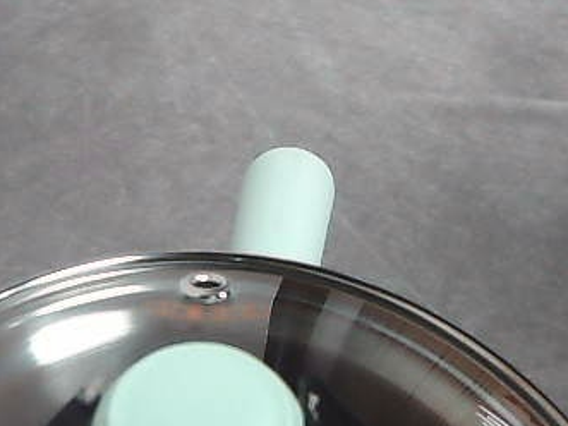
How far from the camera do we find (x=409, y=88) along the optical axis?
1.744 feet

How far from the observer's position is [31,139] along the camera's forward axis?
0.466m

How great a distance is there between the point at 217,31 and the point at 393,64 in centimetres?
13.1

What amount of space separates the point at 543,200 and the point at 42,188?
0.918 feet

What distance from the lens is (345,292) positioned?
0.587 feet

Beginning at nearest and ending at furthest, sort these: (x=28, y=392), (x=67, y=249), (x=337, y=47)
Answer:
(x=28, y=392), (x=67, y=249), (x=337, y=47)

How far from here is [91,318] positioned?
17.5 centimetres

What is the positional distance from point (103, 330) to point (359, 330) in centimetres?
5.7

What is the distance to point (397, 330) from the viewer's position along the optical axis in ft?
0.568

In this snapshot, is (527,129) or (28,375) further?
(527,129)

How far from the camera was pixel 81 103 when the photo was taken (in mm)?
498

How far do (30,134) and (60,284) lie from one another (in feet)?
1.043

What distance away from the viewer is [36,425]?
0.542ft

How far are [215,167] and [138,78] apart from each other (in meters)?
0.112

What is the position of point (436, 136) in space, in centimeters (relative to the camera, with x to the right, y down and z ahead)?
(9.3, -4.7, 49.1)

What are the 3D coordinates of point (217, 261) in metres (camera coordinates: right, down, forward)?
(-0.016, 0.012, 0.182)

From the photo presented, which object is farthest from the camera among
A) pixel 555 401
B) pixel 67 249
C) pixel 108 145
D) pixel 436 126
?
pixel 436 126

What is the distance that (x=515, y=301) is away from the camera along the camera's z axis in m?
0.390

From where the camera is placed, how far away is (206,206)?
16.87 inches

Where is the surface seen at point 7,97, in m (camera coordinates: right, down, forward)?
(-0.182, -0.077, 0.499)

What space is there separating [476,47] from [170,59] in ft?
0.713

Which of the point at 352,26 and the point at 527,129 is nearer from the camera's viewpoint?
the point at 527,129

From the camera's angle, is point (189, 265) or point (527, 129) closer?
point (189, 265)
